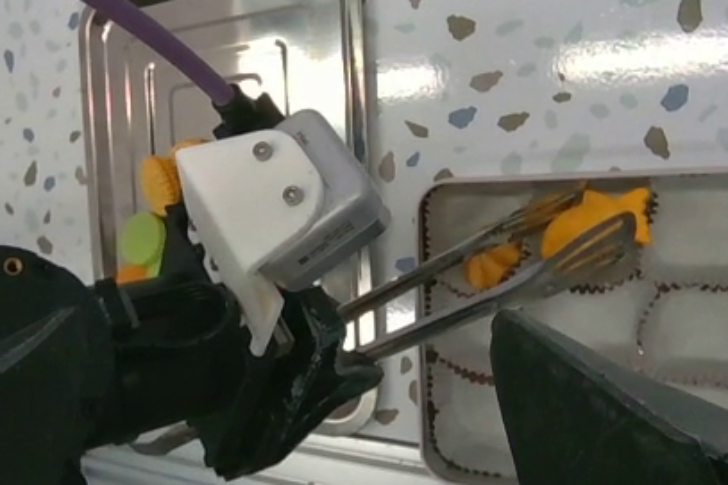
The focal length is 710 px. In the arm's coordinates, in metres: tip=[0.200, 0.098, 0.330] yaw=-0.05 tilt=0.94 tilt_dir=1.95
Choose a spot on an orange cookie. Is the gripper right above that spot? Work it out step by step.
Orange cookie: at (592, 222)
Going straight down, the gripper lands at: (547, 249)
Gap right in the picture ≈ 0.024 m
Gap up in the picture ≈ 0.015 m
Picture right, in the arm's axes = (cos(yaw), sin(yaw)) = (cos(-0.05), sin(-0.05)) = (0.999, -0.050)
Picture up, in the arm's axes = (-sin(yaw), cos(yaw)) = (0.050, 0.999)
Move = gap right × picture right + gap up × picture up = 0.024 × (0.999, -0.050) + 0.015 × (0.050, 0.999) = (0.025, 0.014) m
New position = tip + move = (0.200, 0.098) + (0.025, 0.014) = (0.225, 0.112) m
Distance to move = √(0.025² + 0.014²) = 0.029 m
Lined up (within 0.02 m)? 0.029 ≥ 0.02, so no
